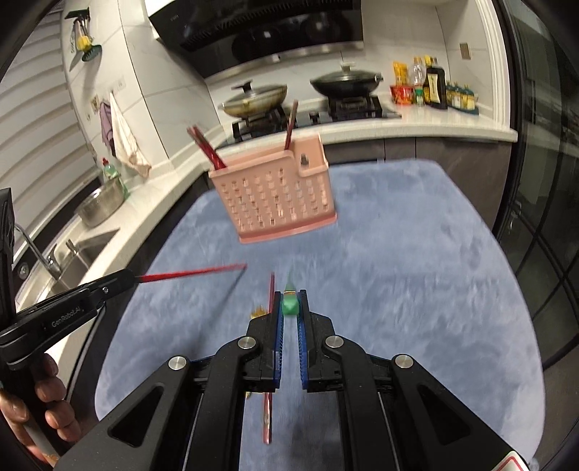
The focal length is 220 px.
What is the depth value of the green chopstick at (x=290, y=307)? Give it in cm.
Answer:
Somewhere near 11.0 cm.
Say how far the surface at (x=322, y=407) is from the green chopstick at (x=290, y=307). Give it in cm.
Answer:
Roughly 16.1 cm.
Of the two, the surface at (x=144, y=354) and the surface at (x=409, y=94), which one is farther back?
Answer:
The surface at (x=409, y=94) is further.
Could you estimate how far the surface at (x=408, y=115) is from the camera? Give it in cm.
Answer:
The surface at (x=408, y=115) sits about 68.9 cm away.
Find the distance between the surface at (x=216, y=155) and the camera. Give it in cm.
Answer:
Looks like 35.5 cm.
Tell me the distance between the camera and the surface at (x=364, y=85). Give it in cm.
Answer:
68.9 cm from the camera.
